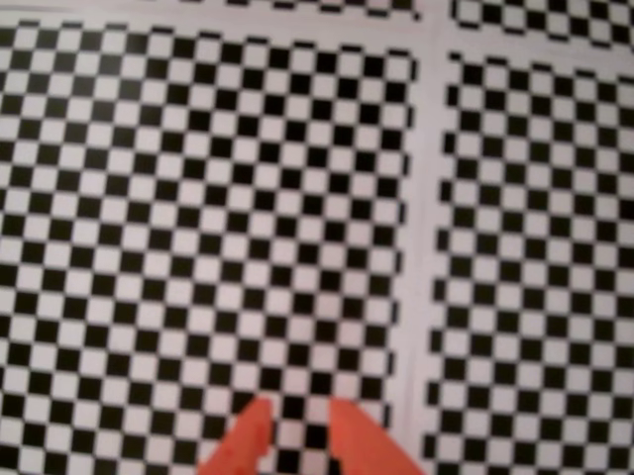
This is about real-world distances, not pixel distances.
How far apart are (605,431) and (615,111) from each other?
8.4 centimetres

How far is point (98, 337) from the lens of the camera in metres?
0.08

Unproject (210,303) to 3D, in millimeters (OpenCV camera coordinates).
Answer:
(-26, 15, 85)

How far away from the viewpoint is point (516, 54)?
91 millimetres

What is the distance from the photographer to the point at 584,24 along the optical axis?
0.303ft

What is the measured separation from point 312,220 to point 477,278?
0.04 m

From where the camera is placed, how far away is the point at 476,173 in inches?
3.50

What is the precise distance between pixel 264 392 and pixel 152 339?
0.03m

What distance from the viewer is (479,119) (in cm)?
9.0

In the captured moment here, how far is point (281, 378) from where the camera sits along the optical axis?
8.4cm

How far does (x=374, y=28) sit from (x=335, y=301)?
7.2 cm

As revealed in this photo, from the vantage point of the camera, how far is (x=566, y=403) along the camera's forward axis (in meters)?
0.09

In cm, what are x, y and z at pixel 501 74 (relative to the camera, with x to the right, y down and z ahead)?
(4.9, -4.4, 9.1)

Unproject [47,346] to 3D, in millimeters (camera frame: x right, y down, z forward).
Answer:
(-65, 25, 83)

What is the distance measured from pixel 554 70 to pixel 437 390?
0.09 metres

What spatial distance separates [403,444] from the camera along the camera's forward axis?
0.09 m

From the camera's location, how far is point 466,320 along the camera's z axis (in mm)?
87
